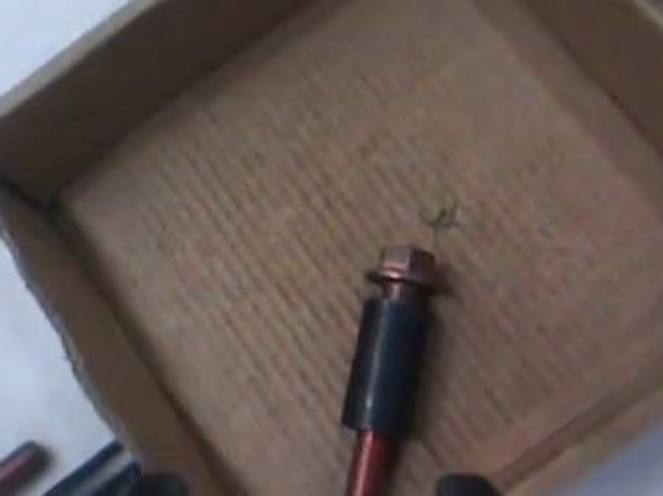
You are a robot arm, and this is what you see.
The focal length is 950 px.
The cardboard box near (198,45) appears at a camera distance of 263 mm.
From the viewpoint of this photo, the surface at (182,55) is 261 mm away.
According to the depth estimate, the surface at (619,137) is 259 mm from the camera.
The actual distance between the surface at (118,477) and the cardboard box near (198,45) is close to 119 mm.
